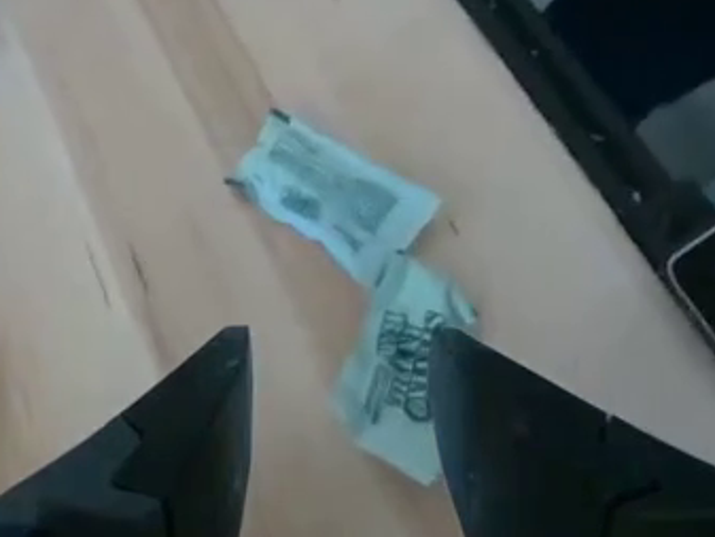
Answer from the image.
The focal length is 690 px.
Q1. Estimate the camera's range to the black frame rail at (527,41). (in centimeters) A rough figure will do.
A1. 23 cm.

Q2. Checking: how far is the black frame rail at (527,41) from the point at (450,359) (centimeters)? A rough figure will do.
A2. 16 cm.

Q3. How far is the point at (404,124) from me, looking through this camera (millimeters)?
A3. 219 mm.

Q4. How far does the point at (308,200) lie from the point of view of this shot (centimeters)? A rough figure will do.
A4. 21 cm.

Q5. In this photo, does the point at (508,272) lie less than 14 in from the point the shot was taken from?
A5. Yes.

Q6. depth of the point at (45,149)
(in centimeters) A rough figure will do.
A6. 22 cm.

